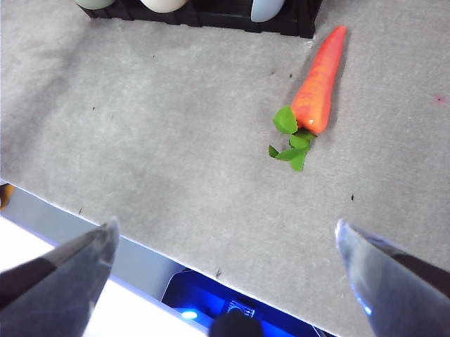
Q: how far are the fingertips from the carrot at (311,103)?
A. 0.153 meters B. 0.234 meters
=> B
